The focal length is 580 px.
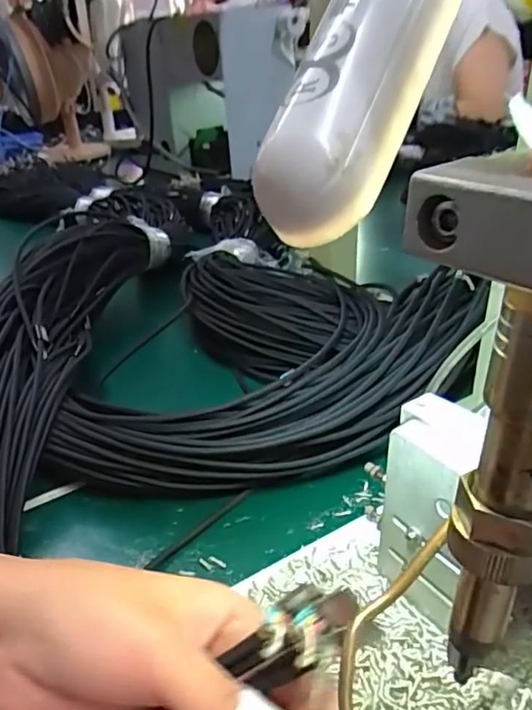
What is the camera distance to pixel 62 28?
133.2cm

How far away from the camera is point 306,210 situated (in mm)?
102

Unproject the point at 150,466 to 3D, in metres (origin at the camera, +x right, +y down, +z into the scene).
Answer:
(-0.066, 0.063, 0.319)

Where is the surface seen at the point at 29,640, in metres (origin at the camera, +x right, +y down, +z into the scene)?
(-0.073, 0.088, 0.168)

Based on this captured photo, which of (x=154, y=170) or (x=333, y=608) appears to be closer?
(x=333, y=608)

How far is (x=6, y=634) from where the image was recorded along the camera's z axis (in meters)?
0.171

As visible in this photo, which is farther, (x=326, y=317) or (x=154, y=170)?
(x=154, y=170)

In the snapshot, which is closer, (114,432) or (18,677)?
(18,677)

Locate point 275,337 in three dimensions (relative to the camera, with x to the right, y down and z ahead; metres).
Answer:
(0.006, -0.013, 0.448)

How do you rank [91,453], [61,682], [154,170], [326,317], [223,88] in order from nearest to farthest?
[61,682] < [91,453] < [326,317] < [223,88] < [154,170]

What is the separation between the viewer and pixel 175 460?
1.037 ft

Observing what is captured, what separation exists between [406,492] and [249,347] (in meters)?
0.241

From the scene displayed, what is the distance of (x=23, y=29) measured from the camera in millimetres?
1228

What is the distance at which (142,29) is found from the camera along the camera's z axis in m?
1.089

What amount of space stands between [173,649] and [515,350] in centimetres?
13.2

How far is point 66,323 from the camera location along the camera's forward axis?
466 millimetres

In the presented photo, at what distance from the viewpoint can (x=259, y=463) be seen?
1.048 feet

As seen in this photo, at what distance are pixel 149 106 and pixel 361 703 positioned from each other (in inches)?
46.95

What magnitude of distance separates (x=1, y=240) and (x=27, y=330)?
2.402 ft

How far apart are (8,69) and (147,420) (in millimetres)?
1222

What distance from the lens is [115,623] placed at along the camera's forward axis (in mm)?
166

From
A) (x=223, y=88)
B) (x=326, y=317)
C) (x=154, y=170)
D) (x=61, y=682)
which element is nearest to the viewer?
(x=61, y=682)

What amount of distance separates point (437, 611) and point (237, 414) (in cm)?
14.3
